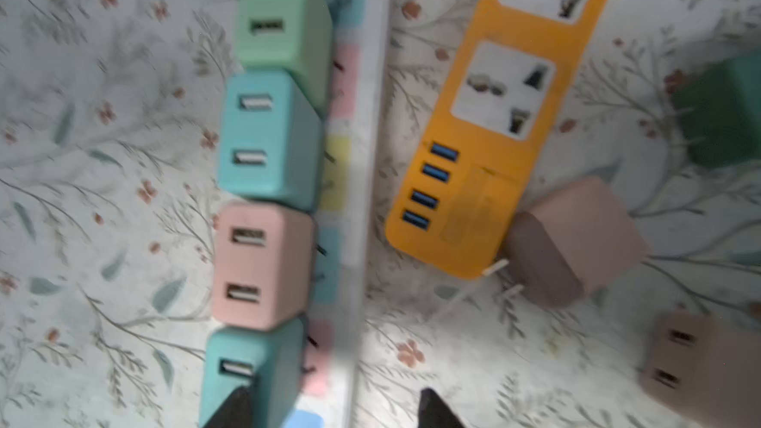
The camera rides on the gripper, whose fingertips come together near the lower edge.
To be level with the end teal plug at (232, 350), the gripper must still advance 1.1 centimeters.
To point right at the end teal plug at (232, 350), I need to shift 3.7 centimeters to the left and 1.2 centimeters up.
